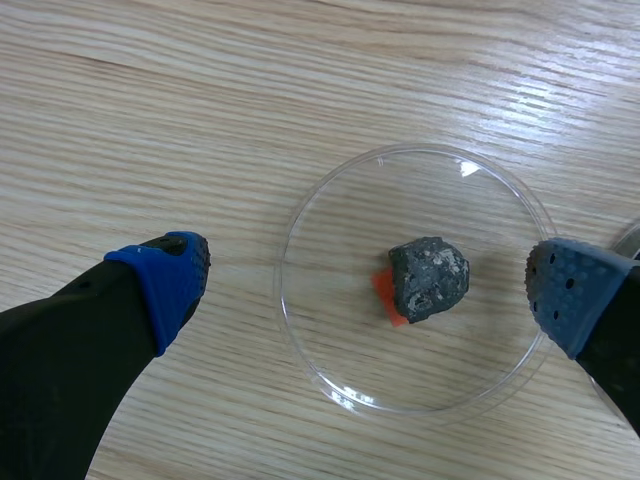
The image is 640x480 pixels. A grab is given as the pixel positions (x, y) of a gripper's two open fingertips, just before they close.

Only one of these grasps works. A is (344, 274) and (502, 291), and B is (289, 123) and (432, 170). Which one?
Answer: A

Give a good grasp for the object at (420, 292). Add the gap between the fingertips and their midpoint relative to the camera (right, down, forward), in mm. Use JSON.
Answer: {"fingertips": [[376, 333], [472, 221]], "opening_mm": 48, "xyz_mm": [33, 10, 129]}

